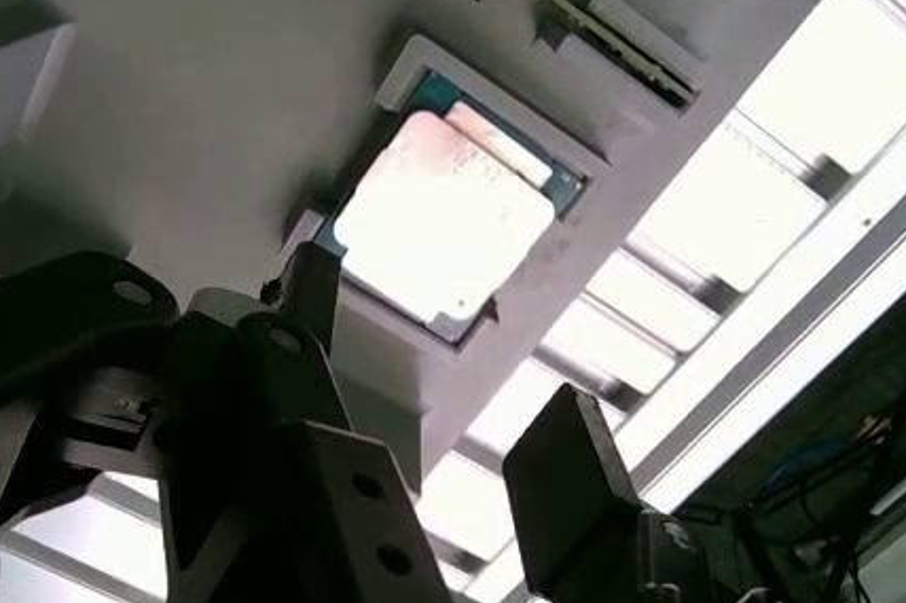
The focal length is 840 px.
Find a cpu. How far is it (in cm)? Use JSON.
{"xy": [447, 223], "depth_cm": 20.2}
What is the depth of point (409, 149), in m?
0.19
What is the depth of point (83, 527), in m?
0.28
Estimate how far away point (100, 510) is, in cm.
28.0
